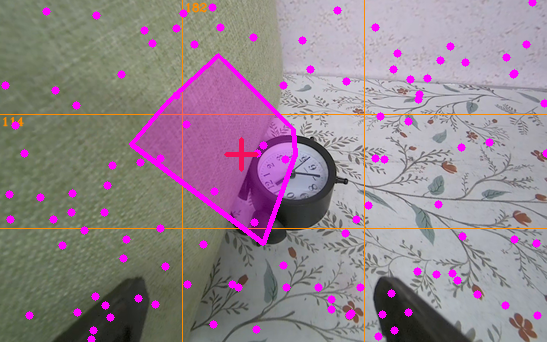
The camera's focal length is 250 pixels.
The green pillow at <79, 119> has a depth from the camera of 8 cm.
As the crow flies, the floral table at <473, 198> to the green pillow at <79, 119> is 34 cm.
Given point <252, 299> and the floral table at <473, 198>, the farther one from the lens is the floral table at <473, 198>.
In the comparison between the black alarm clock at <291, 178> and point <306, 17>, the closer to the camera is the black alarm clock at <291, 178>.
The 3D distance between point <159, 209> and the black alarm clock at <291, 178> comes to 16 cm.
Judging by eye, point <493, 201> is 27 cm from the camera.
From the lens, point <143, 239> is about 12 cm away.
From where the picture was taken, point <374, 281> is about 23 cm away.
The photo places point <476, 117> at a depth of 35 cm.
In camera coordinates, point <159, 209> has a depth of 12 cm.
